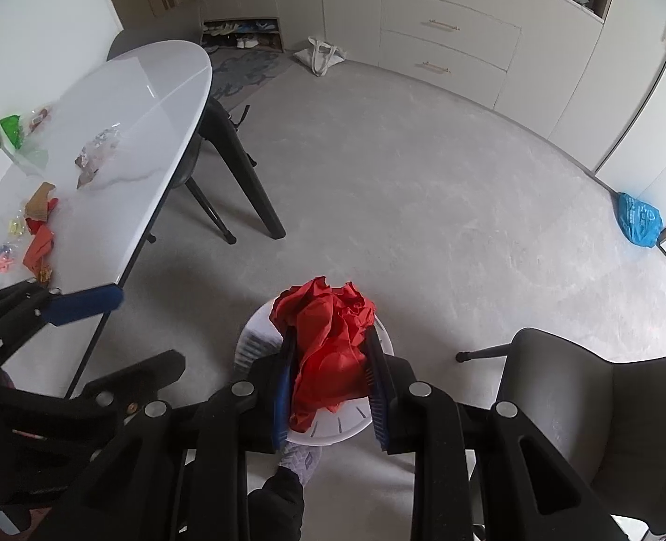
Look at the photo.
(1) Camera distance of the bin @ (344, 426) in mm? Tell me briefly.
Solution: Maybe 427 mm.
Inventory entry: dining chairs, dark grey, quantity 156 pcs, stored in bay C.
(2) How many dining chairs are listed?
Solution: The entry lists 156 pcs of dining chairs.
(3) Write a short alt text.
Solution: A black gripper holds a crumpled red item over a white bin beside a table.
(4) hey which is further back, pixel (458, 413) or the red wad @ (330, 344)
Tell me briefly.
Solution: The red wad @ (330, 344) is the farther one.
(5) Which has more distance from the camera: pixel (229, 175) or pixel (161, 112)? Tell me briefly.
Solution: Pixel (229, 175).
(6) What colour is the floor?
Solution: Light grey
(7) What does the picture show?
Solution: A view from above of a black gripper holding something red and crumpled over a white bin, with a glossy white table, dark chairs and pale cabinets around a grey floor.
